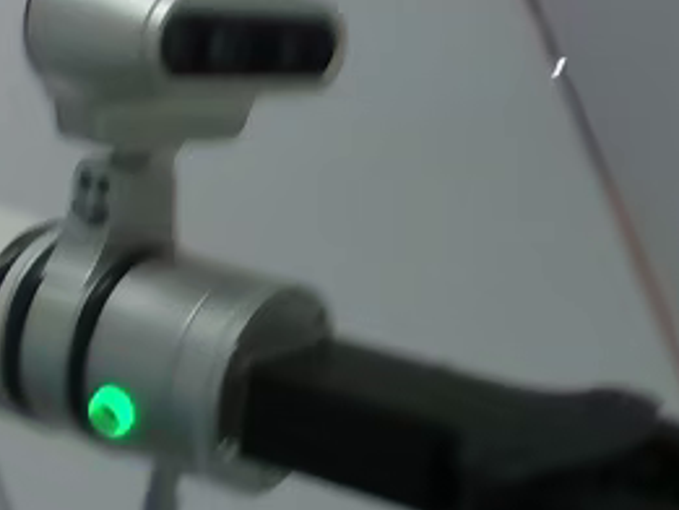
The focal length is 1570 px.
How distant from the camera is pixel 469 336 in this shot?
933 millimetres

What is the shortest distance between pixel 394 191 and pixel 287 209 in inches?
2.63

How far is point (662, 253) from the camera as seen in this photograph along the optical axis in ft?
3.066

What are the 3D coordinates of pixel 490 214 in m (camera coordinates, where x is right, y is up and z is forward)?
(0.091, 0.024, 0.951)

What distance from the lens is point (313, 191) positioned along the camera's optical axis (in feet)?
3.033

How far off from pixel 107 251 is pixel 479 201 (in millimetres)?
547

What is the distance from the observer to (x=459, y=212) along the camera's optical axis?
3.104 ft

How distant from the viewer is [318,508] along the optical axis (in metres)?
0.889

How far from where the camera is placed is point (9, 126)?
885mm

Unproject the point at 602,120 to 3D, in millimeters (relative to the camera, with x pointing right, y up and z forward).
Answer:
(158, 81, 949)

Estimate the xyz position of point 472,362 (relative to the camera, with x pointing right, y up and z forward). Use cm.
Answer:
(7.9, -6.4, 93.0)

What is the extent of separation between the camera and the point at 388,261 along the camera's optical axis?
929 mm

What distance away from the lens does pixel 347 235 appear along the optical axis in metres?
0.925

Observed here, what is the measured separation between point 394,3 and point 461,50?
5.0 centimetres

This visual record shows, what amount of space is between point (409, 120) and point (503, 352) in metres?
0.150

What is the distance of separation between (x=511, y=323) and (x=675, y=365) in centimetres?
10.7

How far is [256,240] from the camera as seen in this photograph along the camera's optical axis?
91.0 cm

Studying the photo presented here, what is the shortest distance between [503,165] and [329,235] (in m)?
0.120
